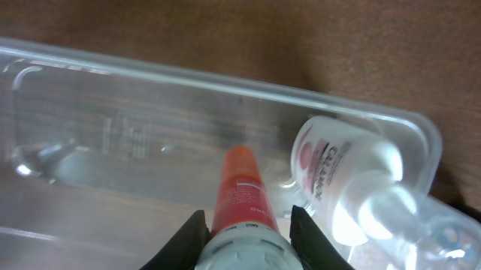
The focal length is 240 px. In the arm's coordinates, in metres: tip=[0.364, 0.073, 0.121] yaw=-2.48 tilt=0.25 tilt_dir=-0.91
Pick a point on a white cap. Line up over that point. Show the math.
White cap: at (246, 248)
Going straight down, the gripper lands at: (239, 149)
Error right in the image ≈ 0.003 m
Error up in the image ≈ 0.007 m, ignoring height (the point only appears below the landing spot because of the viewpoint)
Image right, in the arm's axes = (cos(yaw), sin(yaw)) = (cos(-2.48), sin(-2.48)) = (-0.789, -0.614)
Image up, in the arm's axes = (-sin(yaw), cos(yaw)) = (0.614, -0.789)
Move = error right · image right + error up · image up = 0.003 · (-0.789, -0.614) + 0.007 · (0.614, -0.789) = (0.002, -0.007) m
Goal = tip + move = (0.364, 0.073) + (0.002, -0.007) = (0.366, 0.066) m
Distance to move = √(0.002² + (-0.007)²) = 0.007 m
Lined up before the move (within 0.02 m)? 0.007 < 0.02, so yes
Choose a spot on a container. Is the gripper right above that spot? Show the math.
Container: at (143, 121)
Going straight down, the gripper lands at: (239, 149)
Error right in the image ≈ -0.087 m
Error up in the image ≈ 0.023 m
Image right, in the arm's axes = (cos(yaw), sin(yaw)) = (cos(-2.48), sin(-2.48)) = (-0.789, -0.614)
Image up, in the arm's axes = (-sin(yaw), cos(yaw)) = (0.614, -0.789)
Move = error right · image right + error up · image up = -0.087 · (-0.789, -0.614) + 0.023 · (0.614, -0.789) = (0.083, 0.035) m
Goal = tip + move = (0.364, 0.073) + (0.083, 0.035) = (0.447, 0.108) m
Distance to move = √(0.083² + 0.035²) = 0.090 m
Lined up (within 0.02 m)? 0.090 ≥ 0.02, so no
